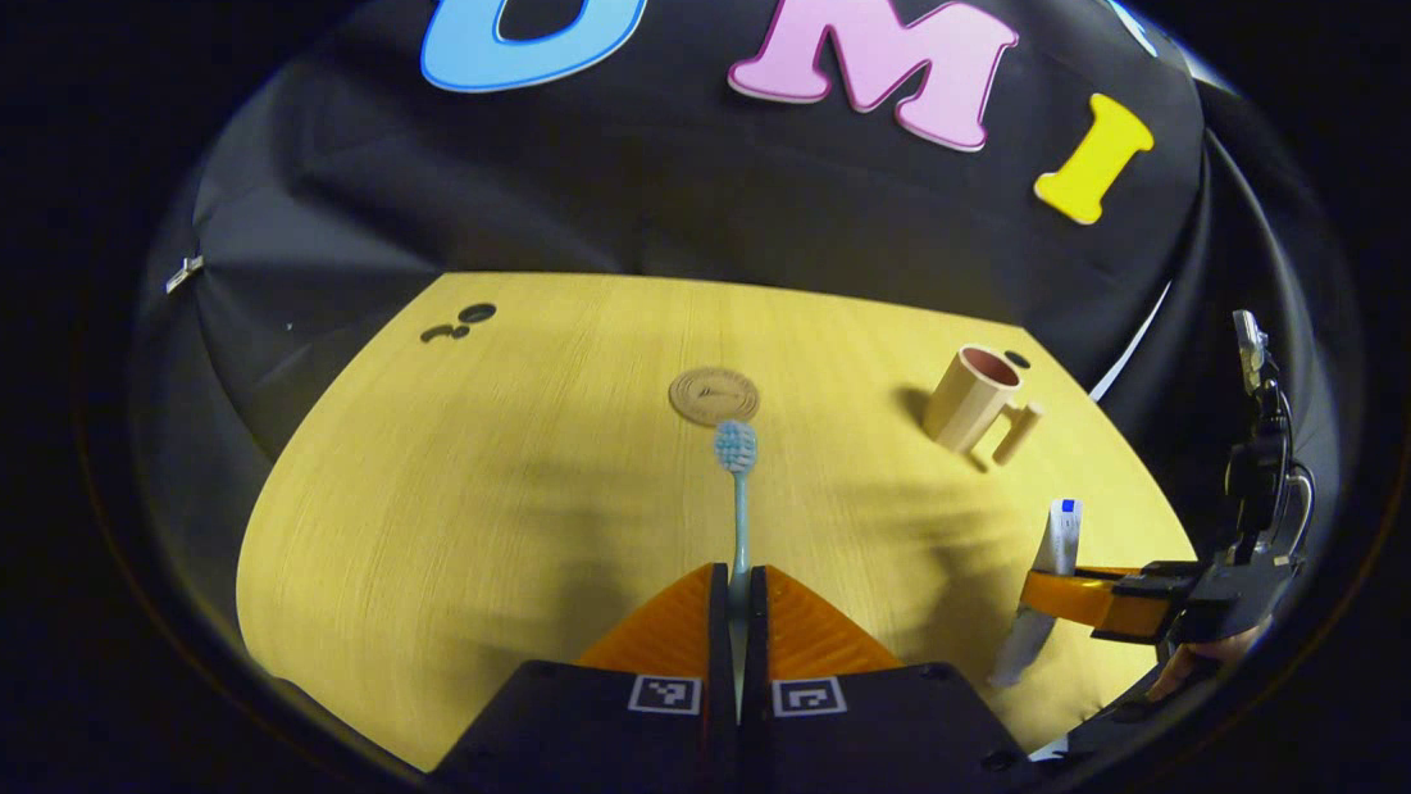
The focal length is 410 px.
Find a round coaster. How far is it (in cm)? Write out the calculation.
Location: (713, 393)
Opposite edges: (669, 396), (758, 396)
Size in the image = 758 - 669 = 89 px
True size: about 9.2 cm
Depth = focal length * true size / size in the image = 410 * 9.2 / 89 = 42.4 cm
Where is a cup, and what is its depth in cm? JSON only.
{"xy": [981, 380], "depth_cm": 34.8}
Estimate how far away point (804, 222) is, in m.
0.525
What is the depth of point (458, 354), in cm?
39.4
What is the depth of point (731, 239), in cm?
54.7
